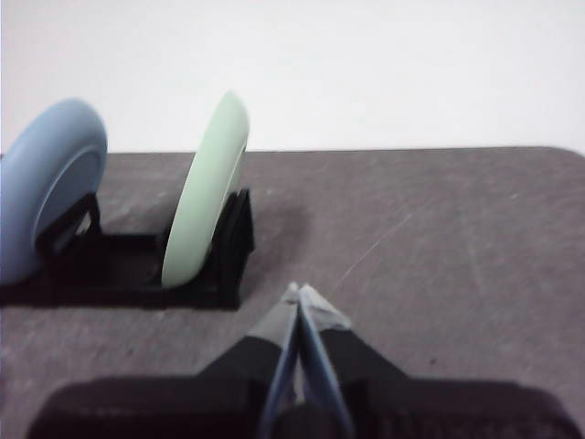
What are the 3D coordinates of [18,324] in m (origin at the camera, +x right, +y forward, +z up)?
(-0.262, 0.385, -0.099)

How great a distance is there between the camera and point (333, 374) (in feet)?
0.27

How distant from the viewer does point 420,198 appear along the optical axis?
0.60 m

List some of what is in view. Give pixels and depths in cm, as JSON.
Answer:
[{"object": "rack", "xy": [138, 266], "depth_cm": 45.9}]

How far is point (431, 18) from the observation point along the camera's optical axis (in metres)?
0.69

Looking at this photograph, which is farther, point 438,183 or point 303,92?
point 303,92

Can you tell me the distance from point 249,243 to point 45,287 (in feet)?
0.68

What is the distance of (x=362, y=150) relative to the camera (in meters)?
0.79

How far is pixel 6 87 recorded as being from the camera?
30.02 inches

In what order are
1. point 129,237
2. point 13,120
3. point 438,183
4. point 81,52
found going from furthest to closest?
point 13,120 → point 81,52 → point 438,183 → point 129,237

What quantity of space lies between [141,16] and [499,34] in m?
0.61

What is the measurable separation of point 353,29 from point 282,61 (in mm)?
132

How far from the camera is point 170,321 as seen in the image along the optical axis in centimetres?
38.6

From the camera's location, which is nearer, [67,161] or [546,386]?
[546,386]

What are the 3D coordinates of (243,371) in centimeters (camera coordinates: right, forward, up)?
(-1.1, 8.1, -3.0)

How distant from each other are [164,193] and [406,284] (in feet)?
1.31

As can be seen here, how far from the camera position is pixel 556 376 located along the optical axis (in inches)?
12.55

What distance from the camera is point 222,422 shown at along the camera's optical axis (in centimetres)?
5.3
